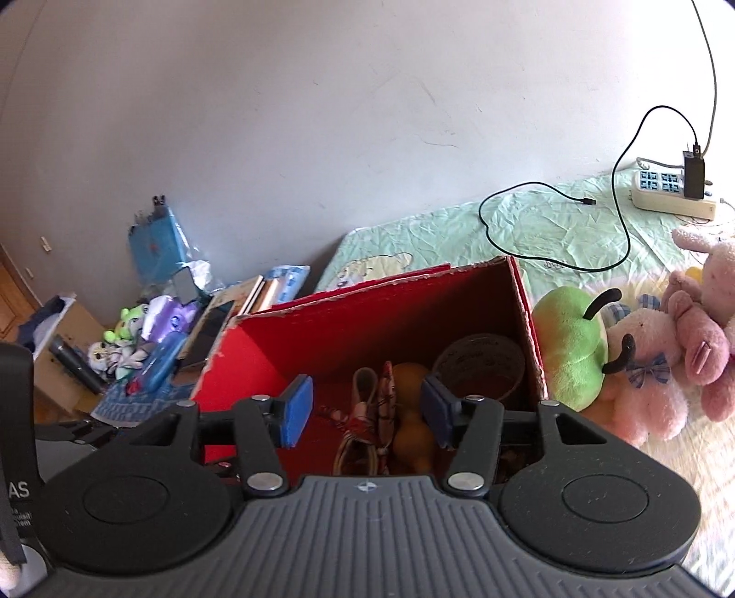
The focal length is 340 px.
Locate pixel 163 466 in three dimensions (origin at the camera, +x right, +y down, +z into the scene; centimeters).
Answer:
(-4.1, 3.4, 5.4)

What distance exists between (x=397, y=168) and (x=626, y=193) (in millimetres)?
443

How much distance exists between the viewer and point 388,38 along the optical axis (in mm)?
476

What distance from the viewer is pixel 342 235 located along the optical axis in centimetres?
76.5

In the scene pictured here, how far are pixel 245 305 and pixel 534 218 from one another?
0.550 m

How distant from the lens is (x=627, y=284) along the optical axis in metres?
0.332

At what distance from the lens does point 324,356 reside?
0.380 meters

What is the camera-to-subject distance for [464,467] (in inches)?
2.38

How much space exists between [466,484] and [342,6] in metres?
0.676

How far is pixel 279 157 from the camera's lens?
26.41 inches

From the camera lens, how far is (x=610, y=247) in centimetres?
39.0

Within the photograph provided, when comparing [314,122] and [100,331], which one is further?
[100,331]

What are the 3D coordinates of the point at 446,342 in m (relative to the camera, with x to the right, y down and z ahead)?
(0.078, 0.045, 0.334)

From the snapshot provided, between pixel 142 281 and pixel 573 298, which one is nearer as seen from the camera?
pixel 573 298

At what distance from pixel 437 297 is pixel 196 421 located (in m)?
0.250

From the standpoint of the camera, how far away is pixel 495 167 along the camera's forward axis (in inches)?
23.24

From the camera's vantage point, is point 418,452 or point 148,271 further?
point 148,271

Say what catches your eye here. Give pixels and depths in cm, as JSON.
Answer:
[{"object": "plush toys", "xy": [643, 359], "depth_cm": 21.2}]
